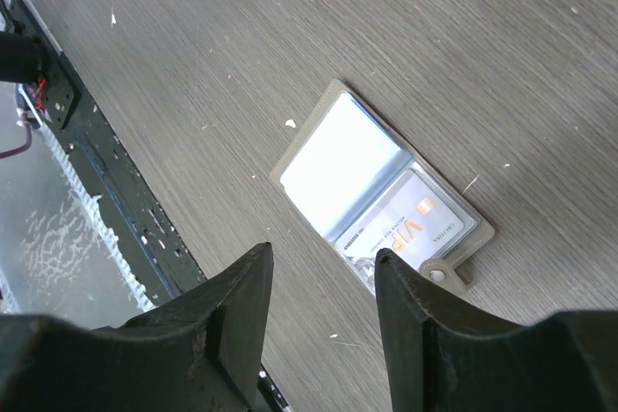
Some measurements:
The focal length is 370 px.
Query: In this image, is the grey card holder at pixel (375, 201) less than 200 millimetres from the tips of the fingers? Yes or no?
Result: Yes
